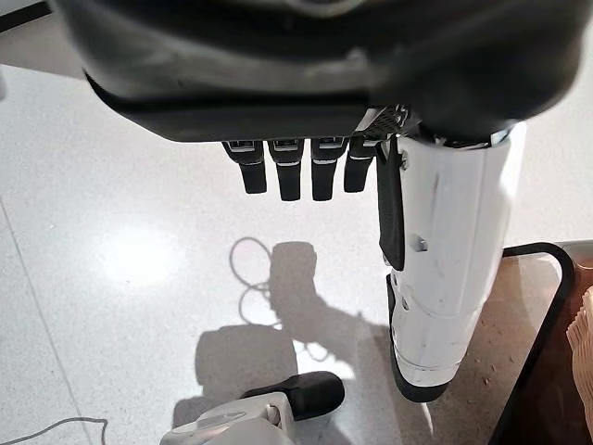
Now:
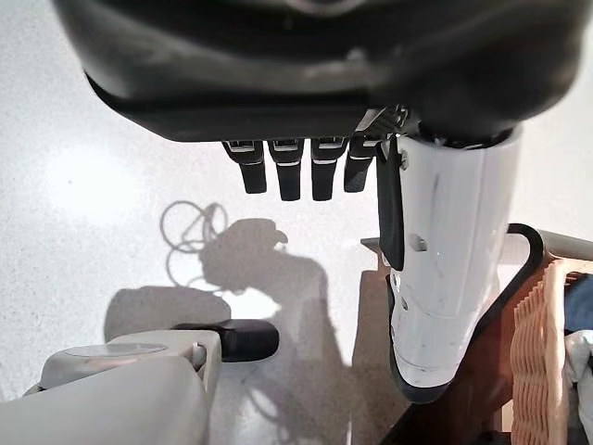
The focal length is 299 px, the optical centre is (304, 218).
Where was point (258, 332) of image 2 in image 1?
[321, 384]
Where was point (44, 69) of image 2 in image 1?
[87, 189]
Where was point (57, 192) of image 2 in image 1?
[119, 293]
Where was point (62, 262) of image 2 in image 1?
[136, 356]
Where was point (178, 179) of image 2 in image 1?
[216, 254]
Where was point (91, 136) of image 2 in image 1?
[136, 237]
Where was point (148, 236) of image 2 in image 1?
[202, 314]
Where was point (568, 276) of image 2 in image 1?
out of view
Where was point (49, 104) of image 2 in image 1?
[97, 218]
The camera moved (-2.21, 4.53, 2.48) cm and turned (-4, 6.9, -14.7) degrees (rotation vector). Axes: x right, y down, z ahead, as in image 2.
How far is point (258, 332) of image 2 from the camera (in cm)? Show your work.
In image 1: (321, 384)
Lens distortion: small
Without the rotation = (321, 384) rotated by (4, -6.9, 14.7) degrees = (246, 354)
Parallax in y = 354 − 332 = 22 px
Pixels from centre = 354 − 218 = 136 px
Depth = (focal length × move down − pixels from centre × move ahead) / parallax = (299 × 4.53 − 136 × 2.48) / 22 = (1354.47 − 337.28) / 22 = 1017.19 / 22 = 46.2 cm
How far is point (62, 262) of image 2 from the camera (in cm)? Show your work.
In image 1: (136, 356)
Lens distortion: small
Without the rotation = (136, 356) rotated by (4, -6.9, 14.7) degrees = (61, 288)
Parallax in y = 288 − 262 = 26 px
Pixels from centre = 288 − 218 = 70 px
Depth = (focal length × move down − pixels from centre × move ahead) / parallax = (299 × 4.53 − 70 × 2.48) / 26 = (1354.47 − 173.6) / 26 = 1180.87 / 26 = 45.4 cm
